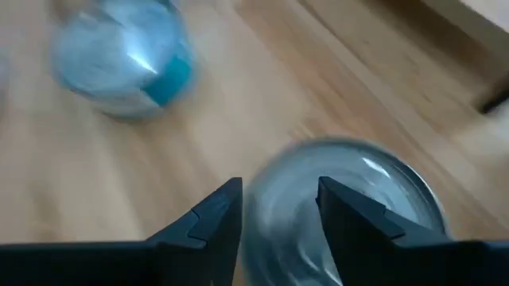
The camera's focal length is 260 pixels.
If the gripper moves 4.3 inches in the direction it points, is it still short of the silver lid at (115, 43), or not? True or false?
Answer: False
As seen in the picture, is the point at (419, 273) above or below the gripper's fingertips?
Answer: Below
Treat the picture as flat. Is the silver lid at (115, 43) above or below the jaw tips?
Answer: Above
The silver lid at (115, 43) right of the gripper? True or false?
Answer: False
